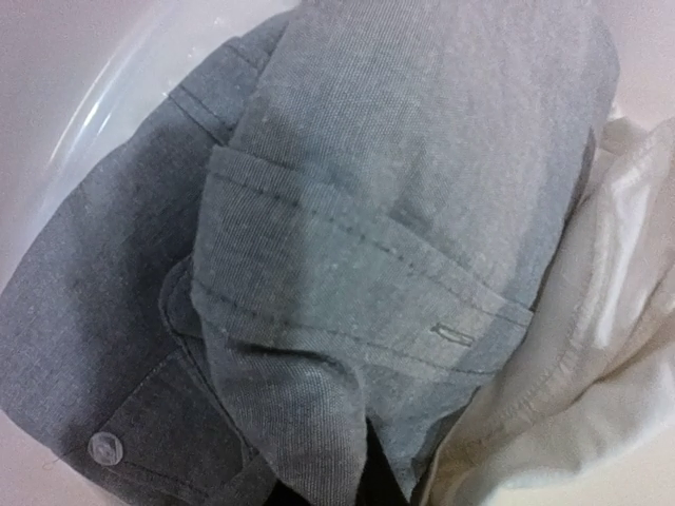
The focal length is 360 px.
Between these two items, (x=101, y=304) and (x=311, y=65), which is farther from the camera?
(x=101, y=304)

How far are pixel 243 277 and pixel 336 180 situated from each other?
0.084 ft

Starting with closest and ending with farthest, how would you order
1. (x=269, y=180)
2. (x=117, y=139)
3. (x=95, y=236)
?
(x=269, y=180)
(x=95, y=236)
(x=117, y=139)

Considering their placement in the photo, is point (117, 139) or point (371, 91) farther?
point (117, 139)

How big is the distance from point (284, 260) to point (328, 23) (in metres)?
0.049

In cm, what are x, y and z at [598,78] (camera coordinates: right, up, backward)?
(10.1, 6.5, -10.2)

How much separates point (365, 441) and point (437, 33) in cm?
9.2

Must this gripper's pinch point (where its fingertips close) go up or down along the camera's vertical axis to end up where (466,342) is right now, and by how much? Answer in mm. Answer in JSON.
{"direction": "up", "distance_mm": 28}

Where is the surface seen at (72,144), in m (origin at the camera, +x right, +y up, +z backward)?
(-0.097, 0.038, -0.104)

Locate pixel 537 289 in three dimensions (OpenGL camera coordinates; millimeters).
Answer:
(65, -13, -102)

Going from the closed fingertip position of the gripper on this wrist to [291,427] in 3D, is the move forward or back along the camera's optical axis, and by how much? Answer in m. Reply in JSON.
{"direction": "back", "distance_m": 0.028}

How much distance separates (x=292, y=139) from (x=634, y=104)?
216 mm

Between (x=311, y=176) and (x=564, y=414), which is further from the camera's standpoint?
(x=564, y=414)

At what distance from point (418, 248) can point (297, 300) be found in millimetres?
28

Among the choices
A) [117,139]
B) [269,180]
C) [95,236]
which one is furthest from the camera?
[117,139]

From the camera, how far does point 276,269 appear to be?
6.6 cm

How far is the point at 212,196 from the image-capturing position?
0.216 ft

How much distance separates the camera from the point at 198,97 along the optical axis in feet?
0.295

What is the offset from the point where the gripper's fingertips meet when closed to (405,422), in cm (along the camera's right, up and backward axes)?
(2.0, 0.3, 0.0)

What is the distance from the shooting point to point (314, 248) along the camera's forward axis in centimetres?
6.7

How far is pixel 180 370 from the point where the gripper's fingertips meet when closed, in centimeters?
4.8

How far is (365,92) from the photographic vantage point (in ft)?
0.220

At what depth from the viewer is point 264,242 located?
65 mm

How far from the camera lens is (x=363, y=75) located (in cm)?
6.6

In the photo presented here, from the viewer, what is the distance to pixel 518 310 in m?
0.097

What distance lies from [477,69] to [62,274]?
124mm

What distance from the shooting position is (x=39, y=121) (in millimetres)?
89
